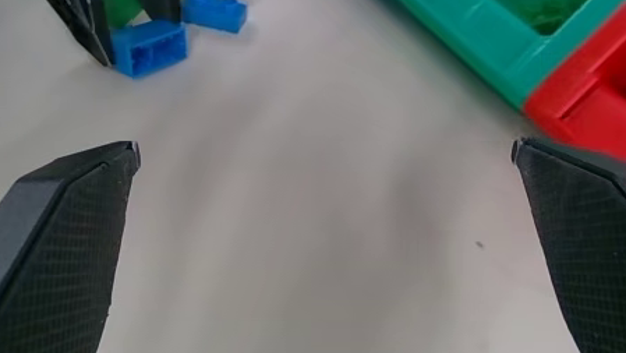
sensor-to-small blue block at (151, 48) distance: 241 mm
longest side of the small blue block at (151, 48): 32 mm
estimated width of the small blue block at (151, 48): 21 mm
